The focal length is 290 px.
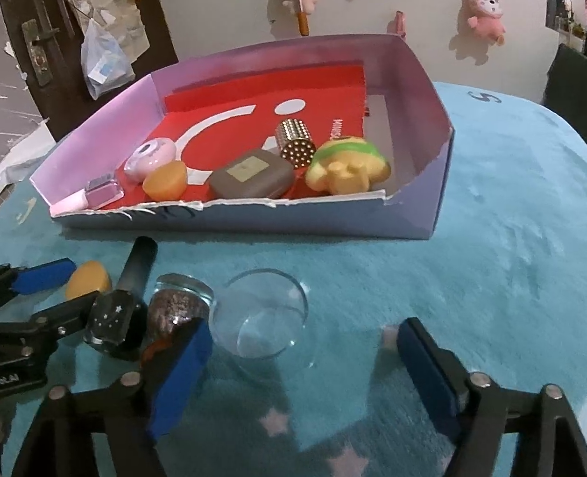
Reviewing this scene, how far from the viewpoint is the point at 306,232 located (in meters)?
0.156

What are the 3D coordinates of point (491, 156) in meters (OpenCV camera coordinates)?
(0.157, -0.067, 0.183)

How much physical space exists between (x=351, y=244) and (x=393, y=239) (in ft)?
0.077

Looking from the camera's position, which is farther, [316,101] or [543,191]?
[316,101]

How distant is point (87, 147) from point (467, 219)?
343 mm

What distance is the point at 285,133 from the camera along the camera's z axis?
0.619 feet

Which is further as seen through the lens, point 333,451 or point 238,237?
point 238,237

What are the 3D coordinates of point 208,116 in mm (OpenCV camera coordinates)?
(-99, -142, 301)

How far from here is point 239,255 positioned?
6.32 inches

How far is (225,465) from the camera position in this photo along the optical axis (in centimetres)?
8.9

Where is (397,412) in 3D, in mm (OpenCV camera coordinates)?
(41, 69, 94)

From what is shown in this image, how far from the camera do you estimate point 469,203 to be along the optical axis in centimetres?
15.6

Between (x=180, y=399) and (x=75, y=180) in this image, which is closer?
(x=180, y=399)

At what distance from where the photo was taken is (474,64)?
0.883m

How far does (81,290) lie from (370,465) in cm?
18.6

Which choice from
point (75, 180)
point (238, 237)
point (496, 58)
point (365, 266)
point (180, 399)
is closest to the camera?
point (180, 399)

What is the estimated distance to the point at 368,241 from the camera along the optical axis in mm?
151

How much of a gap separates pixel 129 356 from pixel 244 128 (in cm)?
22.2

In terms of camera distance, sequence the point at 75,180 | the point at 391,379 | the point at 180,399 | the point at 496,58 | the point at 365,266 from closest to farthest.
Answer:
the point at 180,399 → the point at 391,379 → the point at 365,266 → the point at 75,180 → the point at 496,58

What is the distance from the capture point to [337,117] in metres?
0.240

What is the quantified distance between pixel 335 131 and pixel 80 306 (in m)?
0.224

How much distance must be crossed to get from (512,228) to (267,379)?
16.2cm

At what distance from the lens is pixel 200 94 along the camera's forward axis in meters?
0.308
